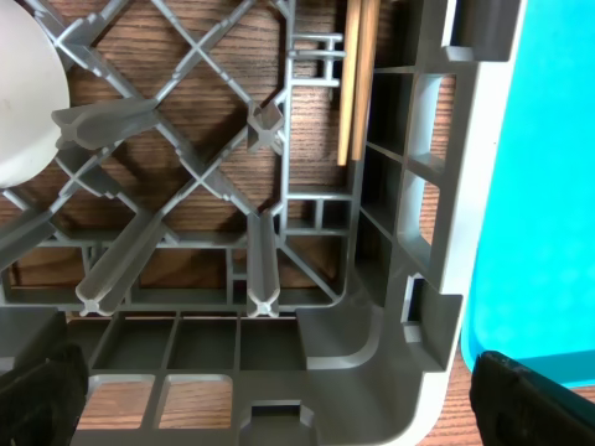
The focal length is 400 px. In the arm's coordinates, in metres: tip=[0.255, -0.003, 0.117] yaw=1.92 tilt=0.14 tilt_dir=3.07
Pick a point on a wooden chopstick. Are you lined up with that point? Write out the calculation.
Wooden chopstick: at (350, 74)
Spot straight below the gripper: (271, 292)
Gap right in the picture: about 0.035 m
Gap up in the picture: about 0.068 m
Picture right, in the arm's axes = (cos(yaw), sin(yaw)) = (cos(1.92), sin(1.92)) = (-0.342, 0.940)
Picture up, in the arm's axes = (-sin(yaw), cos(yaw)) = (-0.940, -0.342)
Move = gap right * picture right + gap up * picture up = 0.035 * (-0.342, 0.940) + 0.068 * (-0.940, -0.342) = (-0.076, 0.010) m
Target = tip + move = (0.255, -0.003) + (-0.076, 0.010) = (0.179, 0.007) m
Length of the move = sqrt((-0.076)^2 + 0.010^2) = 0.077 m
Lined up (within 0.02 m)? 0.077 >= 0.02, so no
